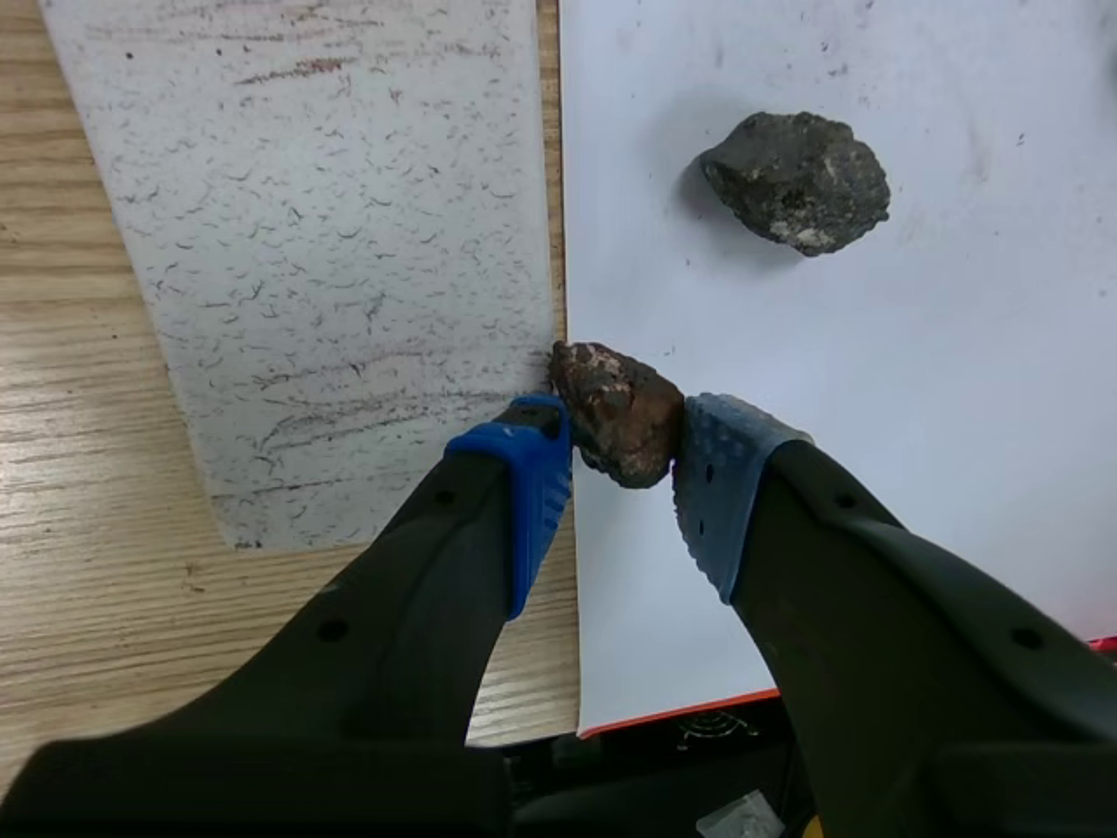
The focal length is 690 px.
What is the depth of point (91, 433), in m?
0.12
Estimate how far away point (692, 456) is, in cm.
13.0
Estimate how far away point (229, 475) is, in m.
0.11
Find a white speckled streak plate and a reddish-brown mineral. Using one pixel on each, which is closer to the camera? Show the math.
White speckled streak plate: at (323, 166), depth ~ 9.6 cm
Reddish-brown mineral: at (625, 409), depth ~ 12.7 cm
Compare the depths: 9.6 < 12.7
Closer: white speckled streak plate
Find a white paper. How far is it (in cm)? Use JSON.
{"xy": [939, 353], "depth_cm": 14.1}
